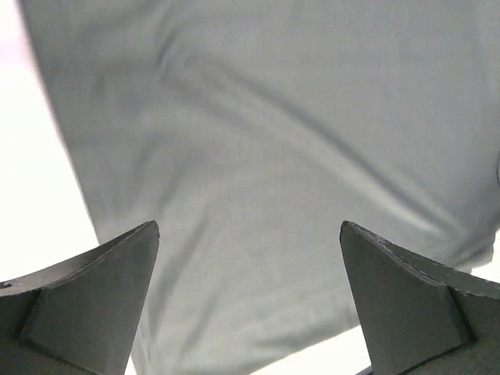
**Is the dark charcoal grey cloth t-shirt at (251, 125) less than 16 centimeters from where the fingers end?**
Yes

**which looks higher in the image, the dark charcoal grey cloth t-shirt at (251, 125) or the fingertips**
The dark charcoal grey cloth t-shirt at (251, 125)

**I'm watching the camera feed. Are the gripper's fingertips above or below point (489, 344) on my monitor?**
Above

